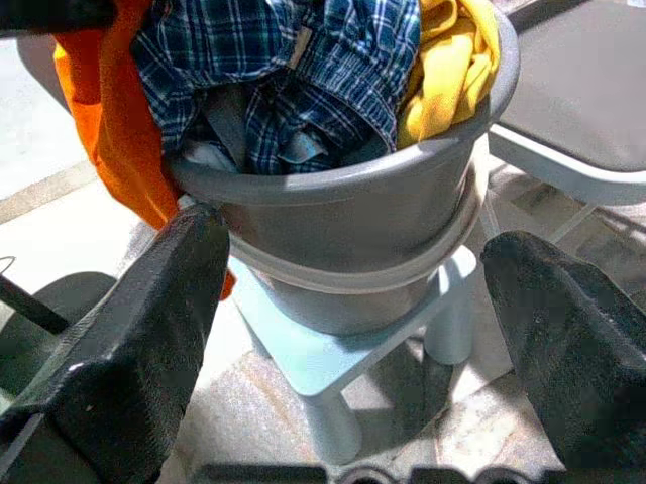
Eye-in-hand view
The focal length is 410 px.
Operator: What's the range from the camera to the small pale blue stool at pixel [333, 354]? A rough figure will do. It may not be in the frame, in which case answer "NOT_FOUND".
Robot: 20 inches.
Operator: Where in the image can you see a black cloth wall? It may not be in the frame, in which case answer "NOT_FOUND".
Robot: NOT_FOUND
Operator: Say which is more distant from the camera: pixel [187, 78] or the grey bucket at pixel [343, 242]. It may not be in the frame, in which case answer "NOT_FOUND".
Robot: The grey bucket at pixel [343, 242].
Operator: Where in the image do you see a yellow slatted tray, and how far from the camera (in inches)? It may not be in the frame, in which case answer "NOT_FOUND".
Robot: NOT_FOUND
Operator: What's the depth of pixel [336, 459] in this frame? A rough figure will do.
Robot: 26 inches.
